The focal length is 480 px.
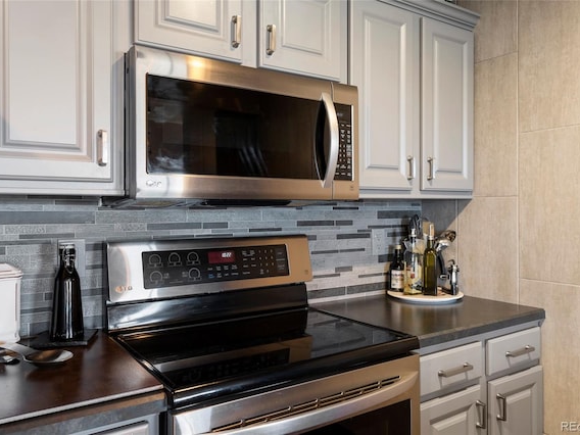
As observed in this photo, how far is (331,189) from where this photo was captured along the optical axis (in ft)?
5.19

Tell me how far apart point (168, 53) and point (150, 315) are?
811 millimetres

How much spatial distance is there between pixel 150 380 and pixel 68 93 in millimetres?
758

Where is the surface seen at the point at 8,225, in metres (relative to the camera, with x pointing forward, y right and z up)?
(1.42, -0.83, -0.02)

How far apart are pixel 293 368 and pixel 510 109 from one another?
147 cm

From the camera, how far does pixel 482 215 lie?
2.10m

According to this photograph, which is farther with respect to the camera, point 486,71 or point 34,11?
point 486,71

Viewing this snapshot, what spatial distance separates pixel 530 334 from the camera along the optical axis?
185 cm

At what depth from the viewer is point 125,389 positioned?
102 cm

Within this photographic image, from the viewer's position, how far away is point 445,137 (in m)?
2.00

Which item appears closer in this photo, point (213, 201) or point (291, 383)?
point (291, 383)

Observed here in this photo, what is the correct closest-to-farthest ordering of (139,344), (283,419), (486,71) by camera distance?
(283,419) → (139,344) → (486,71)

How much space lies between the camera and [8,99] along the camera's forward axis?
3.88ft

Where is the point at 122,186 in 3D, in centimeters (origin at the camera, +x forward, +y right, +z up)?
(133, -46, 9)

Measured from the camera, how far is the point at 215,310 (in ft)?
5.46

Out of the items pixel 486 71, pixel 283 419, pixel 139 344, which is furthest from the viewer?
pixel 486 71

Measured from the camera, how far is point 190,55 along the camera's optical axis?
53.8 inches

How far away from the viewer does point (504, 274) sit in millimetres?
2018

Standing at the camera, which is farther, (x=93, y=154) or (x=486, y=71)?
(x=486, y=71)

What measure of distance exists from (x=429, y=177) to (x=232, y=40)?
97 cm

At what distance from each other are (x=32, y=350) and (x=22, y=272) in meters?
0.31

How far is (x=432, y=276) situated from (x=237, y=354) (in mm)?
1095

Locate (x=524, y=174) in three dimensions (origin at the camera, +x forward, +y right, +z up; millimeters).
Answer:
(1936, 962, 178)
